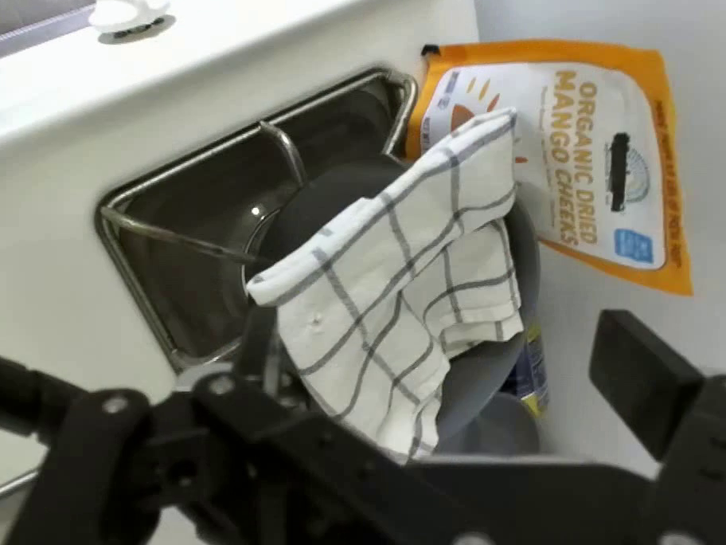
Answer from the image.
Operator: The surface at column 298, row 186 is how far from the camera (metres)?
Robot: 0.362
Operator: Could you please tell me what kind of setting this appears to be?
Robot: It appears to be a kitchen-like setting, with a stove burner set into a white top beside a pale surface.
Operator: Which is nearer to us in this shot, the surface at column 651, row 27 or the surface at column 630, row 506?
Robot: surface at column 630, row 506
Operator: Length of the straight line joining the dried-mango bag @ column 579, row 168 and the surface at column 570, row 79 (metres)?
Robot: 0.046
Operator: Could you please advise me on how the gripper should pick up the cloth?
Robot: Please pinch a raised fold of the cloth gently and lift it straight up, so that whatever is underneath isn't dragged along.
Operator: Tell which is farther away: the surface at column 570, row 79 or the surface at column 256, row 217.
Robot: surface at column 256, row 217
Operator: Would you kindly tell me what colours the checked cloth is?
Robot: The cloth is white with dark grey lines.
